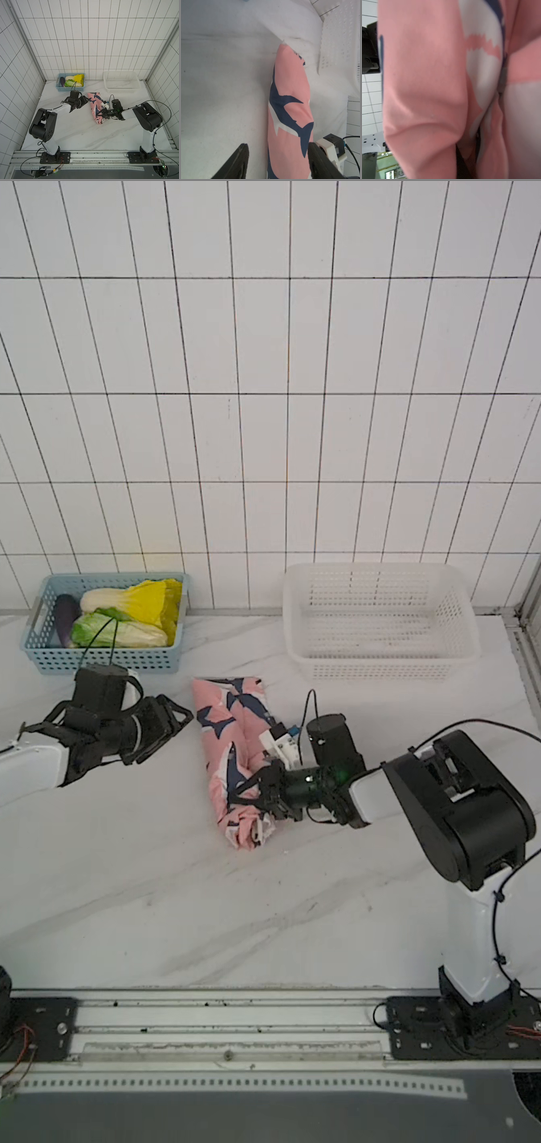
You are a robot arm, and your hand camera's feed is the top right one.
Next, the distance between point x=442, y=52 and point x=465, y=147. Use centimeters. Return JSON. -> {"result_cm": 8.0}
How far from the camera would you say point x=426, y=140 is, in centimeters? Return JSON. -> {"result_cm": 6.3}
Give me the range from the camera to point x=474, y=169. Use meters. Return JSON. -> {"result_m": 0.088}
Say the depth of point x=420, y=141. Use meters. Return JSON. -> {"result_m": 0.063}
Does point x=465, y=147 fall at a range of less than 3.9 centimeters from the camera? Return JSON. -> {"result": false}
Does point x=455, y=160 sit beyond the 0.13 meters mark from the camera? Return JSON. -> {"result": false}
